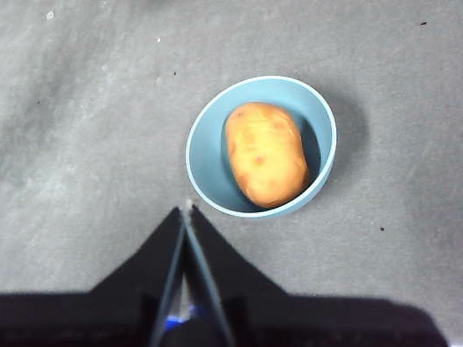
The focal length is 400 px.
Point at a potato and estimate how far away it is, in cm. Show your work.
Pixel: (266, 155)
Edges: (228, 162), (302, 145)
Size in pixels = sqrt((302 - 228)^2 + (162 - 145)^2) = 76 px
Real size ≈ 5.8 cm
Depth = focal length * real size / size in pixels = 400 * 5.8 / 76 = 30.5 cm
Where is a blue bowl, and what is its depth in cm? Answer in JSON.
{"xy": [207, 160], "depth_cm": 34.3}
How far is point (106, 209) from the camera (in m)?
0.416
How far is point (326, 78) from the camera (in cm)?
36.6
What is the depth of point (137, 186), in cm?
41.0
